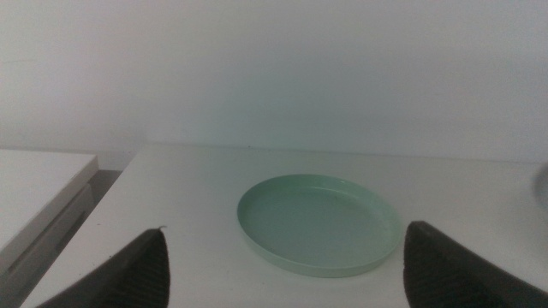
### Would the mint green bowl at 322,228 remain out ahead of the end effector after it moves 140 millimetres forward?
yes

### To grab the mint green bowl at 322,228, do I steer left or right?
Going by the photo, right.

